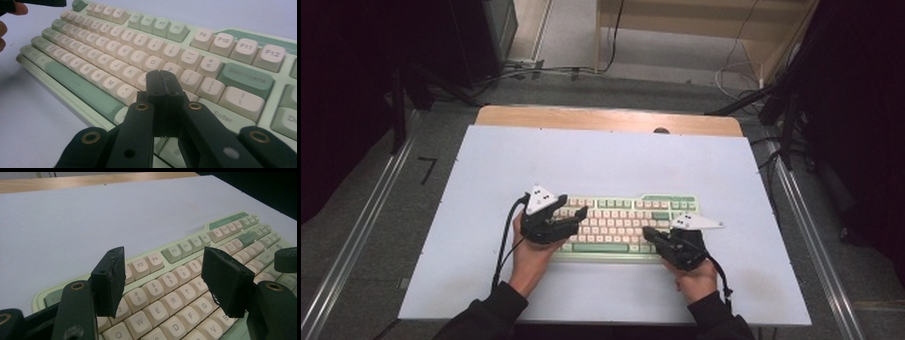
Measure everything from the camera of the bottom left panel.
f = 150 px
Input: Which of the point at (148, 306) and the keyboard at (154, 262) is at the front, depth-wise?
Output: the point at (148, 306)
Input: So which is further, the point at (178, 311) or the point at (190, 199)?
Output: the point at (190, 199)
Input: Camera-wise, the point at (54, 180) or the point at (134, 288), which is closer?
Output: the point at (134, 288)
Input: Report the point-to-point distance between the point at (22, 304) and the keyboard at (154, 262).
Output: about 13.3 centimetres
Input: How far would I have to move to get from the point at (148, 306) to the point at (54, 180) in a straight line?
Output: about 35.6 centimetres
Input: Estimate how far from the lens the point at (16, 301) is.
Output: about 14.5 centimetres
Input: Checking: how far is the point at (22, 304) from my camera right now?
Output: about 14.4 centimetres
